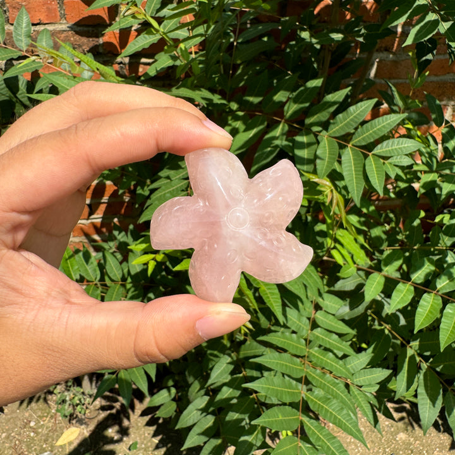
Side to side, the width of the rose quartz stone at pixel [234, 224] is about fifty-three millimetres.
